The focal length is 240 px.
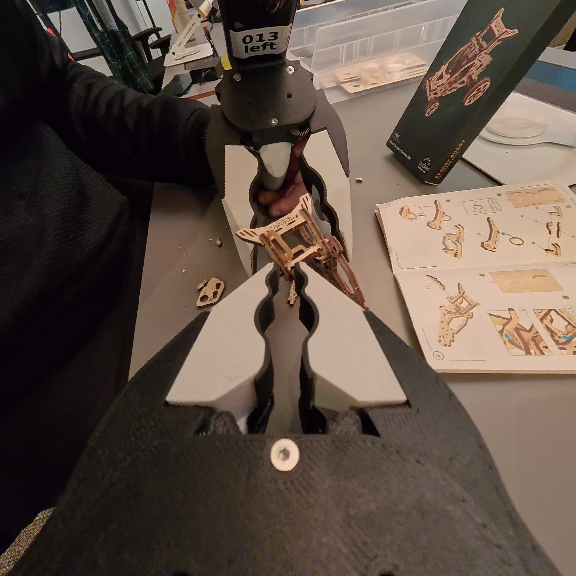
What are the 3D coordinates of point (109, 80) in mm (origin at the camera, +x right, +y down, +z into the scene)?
(-206, -240, 280)

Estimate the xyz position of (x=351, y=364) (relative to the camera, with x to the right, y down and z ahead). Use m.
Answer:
(0.019, 0.023, 0.073)

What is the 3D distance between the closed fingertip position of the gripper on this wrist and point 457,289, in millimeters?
138

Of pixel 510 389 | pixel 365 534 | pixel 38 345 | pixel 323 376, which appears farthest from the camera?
pixel 38 345

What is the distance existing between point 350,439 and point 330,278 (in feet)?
0.462

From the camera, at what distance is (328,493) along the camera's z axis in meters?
0.044

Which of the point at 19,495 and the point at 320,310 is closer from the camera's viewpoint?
the point at 320,310

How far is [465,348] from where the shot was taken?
0.523ft

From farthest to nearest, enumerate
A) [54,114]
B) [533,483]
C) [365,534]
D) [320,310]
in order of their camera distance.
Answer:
[54,114], [533,483], [320,310], [365,534]

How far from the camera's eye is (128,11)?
3.018 m

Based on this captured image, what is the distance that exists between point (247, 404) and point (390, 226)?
0.216 meters

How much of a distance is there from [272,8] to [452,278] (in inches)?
8.41

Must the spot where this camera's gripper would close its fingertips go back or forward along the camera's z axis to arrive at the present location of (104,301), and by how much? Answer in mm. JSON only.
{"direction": "forward", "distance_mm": 79}

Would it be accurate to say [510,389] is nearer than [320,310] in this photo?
No

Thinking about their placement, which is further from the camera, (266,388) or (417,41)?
(417,41)

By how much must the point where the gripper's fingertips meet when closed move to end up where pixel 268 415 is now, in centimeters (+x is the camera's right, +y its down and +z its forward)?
(-1.4, 9.9, 0.7)

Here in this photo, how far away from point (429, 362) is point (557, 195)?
8.23 inches

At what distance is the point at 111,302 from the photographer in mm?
239

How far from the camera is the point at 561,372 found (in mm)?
146

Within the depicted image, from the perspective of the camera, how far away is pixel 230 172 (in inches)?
7.14

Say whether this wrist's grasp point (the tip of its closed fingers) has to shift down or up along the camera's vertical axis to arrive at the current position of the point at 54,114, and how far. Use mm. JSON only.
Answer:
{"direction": "up", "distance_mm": 177}

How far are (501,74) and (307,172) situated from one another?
0.179 meters

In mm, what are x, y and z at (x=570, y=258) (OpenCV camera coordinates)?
(227, -24, 194)

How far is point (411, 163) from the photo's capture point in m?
0.277

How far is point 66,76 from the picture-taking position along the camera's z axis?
0.864ft

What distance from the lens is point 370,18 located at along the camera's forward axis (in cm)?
35.9

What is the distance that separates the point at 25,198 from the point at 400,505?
10.86 inches
